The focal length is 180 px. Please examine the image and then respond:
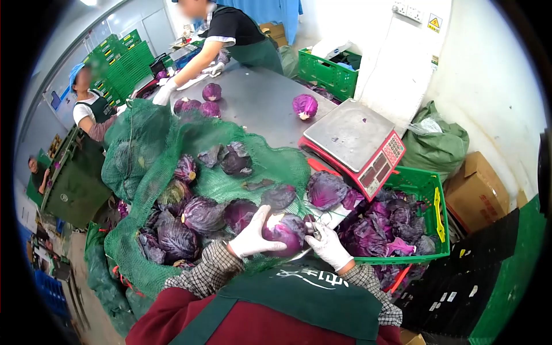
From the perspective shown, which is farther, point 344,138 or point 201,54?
point 201,54

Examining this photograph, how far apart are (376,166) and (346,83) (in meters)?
0.944

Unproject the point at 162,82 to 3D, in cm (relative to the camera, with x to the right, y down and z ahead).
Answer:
(-106.9, -81.5, 114.4)

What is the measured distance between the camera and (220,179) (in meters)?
0.619

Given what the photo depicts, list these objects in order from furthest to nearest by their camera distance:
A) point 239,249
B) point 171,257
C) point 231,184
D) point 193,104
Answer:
point 193,104 → point 231,184 → point 171,257 → point 239,249

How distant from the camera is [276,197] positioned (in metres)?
0.553

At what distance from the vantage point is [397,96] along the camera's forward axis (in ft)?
3.017

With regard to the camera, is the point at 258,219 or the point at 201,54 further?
the point at 201,54

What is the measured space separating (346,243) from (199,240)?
545mm

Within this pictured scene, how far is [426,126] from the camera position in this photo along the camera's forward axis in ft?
2.783

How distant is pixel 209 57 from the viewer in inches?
25.11

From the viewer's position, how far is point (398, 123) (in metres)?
1.028

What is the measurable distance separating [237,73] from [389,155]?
1.065 metres

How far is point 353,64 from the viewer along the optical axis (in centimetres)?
127.1

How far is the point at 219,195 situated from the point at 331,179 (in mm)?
384

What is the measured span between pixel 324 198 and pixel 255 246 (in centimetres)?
27.4

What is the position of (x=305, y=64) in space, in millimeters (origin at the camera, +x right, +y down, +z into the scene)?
(201, -969, 1336)

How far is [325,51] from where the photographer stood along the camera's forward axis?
3.954 feet

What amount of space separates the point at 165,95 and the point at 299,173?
701mm

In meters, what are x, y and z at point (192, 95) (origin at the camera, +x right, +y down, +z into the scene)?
(-0.640, -0.561, 1.050)

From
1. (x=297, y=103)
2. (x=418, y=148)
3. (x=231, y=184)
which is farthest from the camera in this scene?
(x=418, y=148)

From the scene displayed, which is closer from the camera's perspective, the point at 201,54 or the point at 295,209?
the point at 295,209

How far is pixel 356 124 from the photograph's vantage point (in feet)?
1.850
